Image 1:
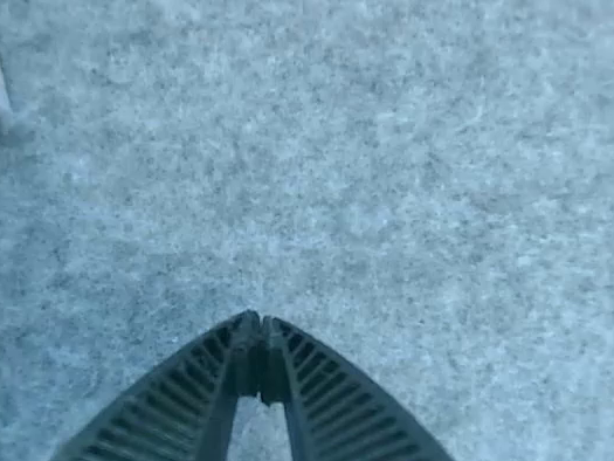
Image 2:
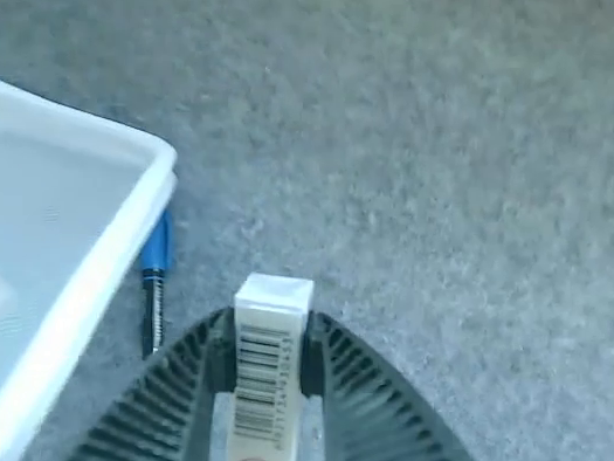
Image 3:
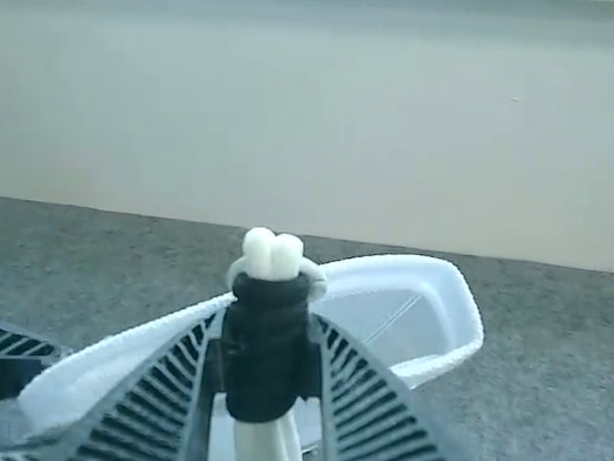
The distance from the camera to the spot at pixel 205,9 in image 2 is 32.7 cm.
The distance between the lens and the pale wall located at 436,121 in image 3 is 47.8 cm.
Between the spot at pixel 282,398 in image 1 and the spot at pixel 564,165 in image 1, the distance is 9.9 cm.
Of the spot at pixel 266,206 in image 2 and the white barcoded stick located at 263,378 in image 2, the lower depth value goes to the white barcoded stick located at 263,378 in image 2.
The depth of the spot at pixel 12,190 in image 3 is 59.7 cm.
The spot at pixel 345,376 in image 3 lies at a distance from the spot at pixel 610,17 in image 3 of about 43.5 cm.
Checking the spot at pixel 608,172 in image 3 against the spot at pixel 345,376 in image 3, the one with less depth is the spot at pixel 345,376 in image 3.
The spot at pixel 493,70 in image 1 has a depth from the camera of 14.9 cm.
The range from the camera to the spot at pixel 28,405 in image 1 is 13.6 cm.
